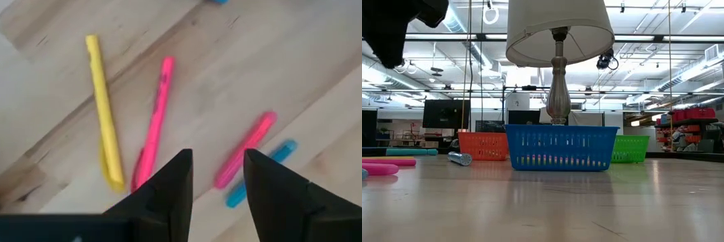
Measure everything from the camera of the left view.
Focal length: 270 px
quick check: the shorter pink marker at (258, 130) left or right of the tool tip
right

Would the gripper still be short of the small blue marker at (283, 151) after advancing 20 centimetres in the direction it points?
No.

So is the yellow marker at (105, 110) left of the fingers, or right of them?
left

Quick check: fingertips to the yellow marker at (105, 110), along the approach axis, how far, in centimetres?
11.5

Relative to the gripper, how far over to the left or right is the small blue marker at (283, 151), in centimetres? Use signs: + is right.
7.3

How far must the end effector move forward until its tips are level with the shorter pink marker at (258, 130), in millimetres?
132

